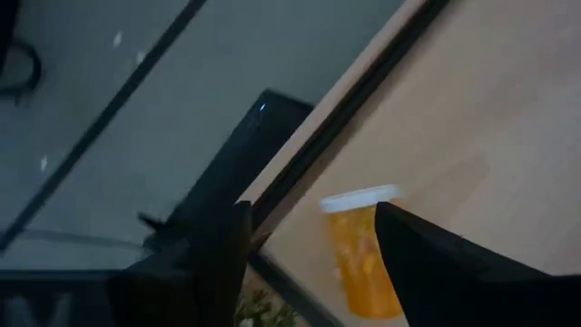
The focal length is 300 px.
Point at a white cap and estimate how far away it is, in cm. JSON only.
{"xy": [364, 198], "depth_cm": 17.3}
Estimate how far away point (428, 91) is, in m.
0.19
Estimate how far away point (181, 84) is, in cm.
113.3
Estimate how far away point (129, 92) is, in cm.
119.2
